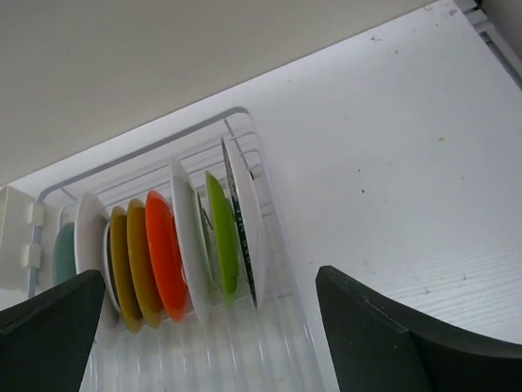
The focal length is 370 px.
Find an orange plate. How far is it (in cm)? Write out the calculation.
Pixel: (165, 253)
Edges: (152, 190), (178, 321)
Span in the image = √((178 - 152)² + (321 - 190)²) = 134 px
Physical span ≈ 13.6 cm
Depth = focal length × physical span / span in the image = 370 × 13.6 / 134 = 37.6 cm
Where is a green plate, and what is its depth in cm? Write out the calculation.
Pixel: (223, 223)
Edges: (216, 178), (233, 292)
Span in the image = √((233 - 216)² + (292 - 178)²) = 115 px
Physical span ≈ 11.3 cm
Depth = focal length × physical span / span in the image = 370 × 11.3 / 115 = 36.4 cm
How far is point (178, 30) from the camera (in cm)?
49.4
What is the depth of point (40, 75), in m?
0.523
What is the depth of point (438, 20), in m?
0.499
